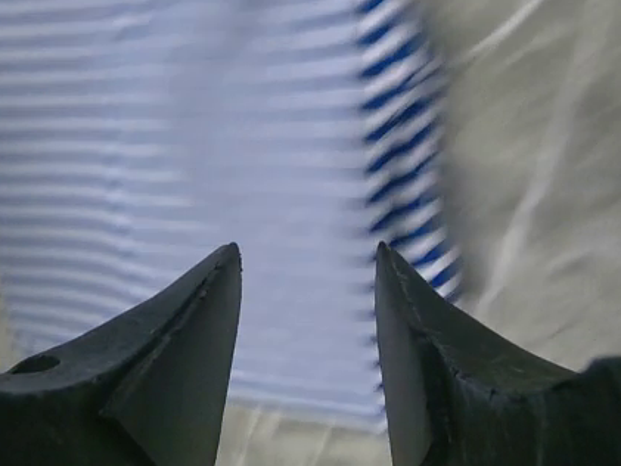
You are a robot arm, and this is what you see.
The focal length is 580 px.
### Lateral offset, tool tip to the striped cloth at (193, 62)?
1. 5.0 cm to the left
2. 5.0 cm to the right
1. 5.0 cm to the left

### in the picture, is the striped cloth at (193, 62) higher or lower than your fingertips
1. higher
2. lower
1. higher

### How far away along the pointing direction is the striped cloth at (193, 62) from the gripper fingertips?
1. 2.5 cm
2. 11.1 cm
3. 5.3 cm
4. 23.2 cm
2. 11.1 cm

